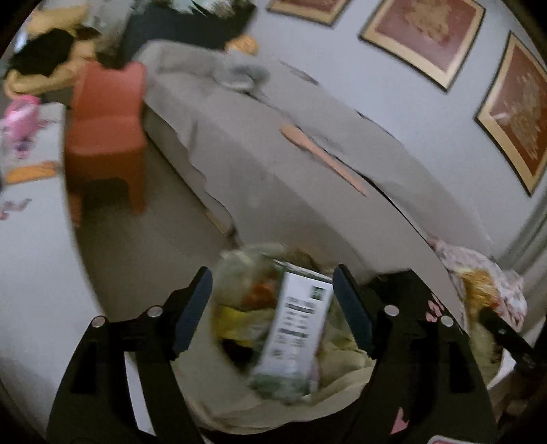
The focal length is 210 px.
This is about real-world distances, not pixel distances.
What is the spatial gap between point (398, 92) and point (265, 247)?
1.326 metres

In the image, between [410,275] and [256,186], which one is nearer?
[410,275]

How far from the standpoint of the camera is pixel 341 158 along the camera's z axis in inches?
41.58

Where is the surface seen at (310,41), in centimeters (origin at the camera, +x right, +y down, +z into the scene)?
(28.8, -131.0, 112.7)

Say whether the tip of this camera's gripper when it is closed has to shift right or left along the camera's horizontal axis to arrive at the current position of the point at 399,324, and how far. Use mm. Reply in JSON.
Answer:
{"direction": "right", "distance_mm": 52}

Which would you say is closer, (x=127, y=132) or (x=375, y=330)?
(x=375, y=330)

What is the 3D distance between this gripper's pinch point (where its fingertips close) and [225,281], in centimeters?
10.1

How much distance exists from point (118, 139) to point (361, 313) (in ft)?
2.666

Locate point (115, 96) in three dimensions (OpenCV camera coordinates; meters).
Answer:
(-0.618, -0.480, 0.549)

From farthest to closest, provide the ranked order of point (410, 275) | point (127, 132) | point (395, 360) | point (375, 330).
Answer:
point (127, 132), point (410, 275), point (375, 330), point (395, 360)

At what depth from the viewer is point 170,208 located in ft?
2.830

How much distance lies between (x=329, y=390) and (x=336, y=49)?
66.04 inches

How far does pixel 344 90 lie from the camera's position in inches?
45.07

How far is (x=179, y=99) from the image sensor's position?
77.3 cm

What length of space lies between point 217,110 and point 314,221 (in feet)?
2.000

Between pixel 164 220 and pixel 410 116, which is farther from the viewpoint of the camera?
pixel 410 116

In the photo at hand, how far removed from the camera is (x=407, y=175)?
901 mm

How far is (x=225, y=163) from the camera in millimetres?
712

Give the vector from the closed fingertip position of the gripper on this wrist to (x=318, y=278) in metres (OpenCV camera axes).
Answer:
(0.056, 0.039, 0.110)

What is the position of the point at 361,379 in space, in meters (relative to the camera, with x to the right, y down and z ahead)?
(0.099, 0.177, 0.162)

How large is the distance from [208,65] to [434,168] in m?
1.660

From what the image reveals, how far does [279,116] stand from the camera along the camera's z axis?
1.049m

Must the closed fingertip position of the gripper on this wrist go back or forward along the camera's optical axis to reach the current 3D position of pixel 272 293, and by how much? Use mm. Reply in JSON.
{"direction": "forward", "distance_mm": 109}

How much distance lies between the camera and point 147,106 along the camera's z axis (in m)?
0.963

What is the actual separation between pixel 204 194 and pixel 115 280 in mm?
515

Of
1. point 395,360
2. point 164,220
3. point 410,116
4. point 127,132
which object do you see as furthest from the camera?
point 410,116

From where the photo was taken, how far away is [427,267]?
0.633 metres
